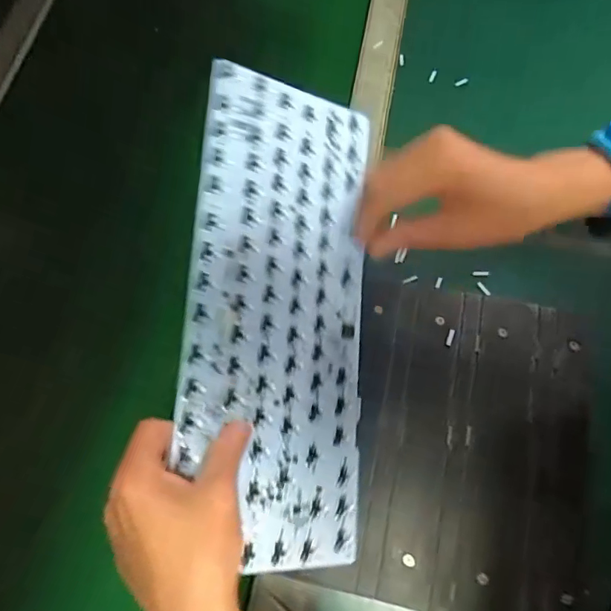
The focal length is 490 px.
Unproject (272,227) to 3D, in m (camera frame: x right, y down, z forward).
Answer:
(-0.021, -0.050, 0.319)

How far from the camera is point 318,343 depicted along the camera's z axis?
32.3cm

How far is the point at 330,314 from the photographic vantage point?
1.086 ft

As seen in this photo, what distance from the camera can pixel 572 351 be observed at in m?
0.410

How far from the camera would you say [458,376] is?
0.410 metres

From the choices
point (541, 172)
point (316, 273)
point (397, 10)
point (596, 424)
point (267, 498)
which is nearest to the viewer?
point (541, 172)

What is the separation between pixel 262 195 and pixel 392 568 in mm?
280

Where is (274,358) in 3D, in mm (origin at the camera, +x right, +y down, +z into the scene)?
(-19, 33, 306)

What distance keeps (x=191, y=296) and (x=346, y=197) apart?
13.6 centimetres

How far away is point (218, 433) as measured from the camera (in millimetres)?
277

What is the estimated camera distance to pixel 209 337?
28.7 cm

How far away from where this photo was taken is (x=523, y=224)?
0.852 feet

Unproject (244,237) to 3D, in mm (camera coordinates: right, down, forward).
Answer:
(-38, -43, 310)

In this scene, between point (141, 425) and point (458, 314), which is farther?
point (458, 314)

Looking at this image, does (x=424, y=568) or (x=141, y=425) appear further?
(x=424, y=568)

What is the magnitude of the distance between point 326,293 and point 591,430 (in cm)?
23.9

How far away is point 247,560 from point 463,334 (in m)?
0.251

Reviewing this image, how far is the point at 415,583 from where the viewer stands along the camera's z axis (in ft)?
1.162

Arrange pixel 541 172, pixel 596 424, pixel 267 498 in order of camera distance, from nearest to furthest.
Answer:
1. pixel 541 172
2. pixel 267 498
3. pixel 596 424

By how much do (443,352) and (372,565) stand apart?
174mm

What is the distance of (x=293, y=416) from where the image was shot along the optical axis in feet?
1.004

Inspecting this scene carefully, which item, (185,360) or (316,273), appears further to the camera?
(316,273)

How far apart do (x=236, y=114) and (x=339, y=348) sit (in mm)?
168
